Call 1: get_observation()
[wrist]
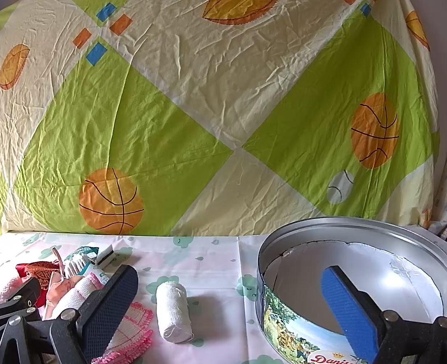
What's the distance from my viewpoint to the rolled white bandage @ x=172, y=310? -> 19.4 cm.
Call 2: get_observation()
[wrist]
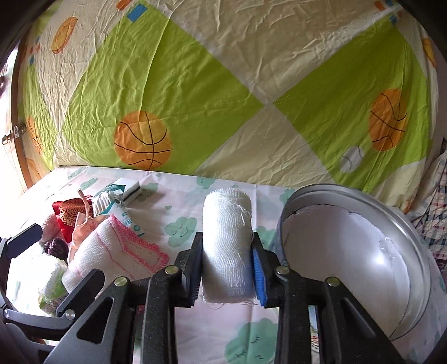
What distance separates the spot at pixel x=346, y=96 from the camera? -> 23.7 cm.
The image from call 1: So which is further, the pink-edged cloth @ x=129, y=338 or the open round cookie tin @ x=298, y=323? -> The pink-edged cloth.
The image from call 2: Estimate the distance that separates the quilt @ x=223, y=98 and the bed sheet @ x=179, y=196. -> 19.5 cm.
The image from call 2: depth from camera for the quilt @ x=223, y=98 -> 26.1 cm.
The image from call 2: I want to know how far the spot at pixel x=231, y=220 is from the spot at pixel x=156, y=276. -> 5.6 cm.
